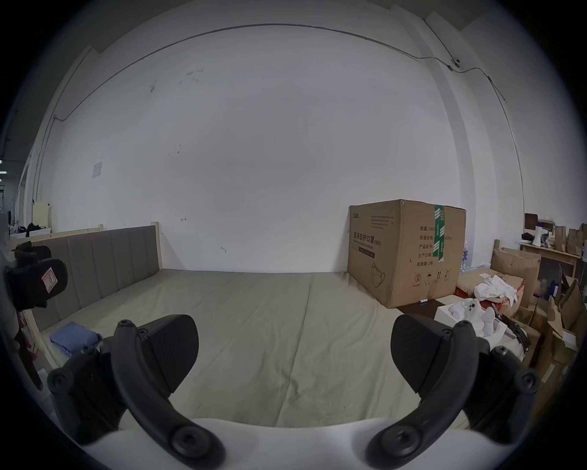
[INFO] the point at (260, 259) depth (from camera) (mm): 1230
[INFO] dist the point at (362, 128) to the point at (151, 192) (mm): 1817
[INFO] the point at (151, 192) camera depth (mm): 1113
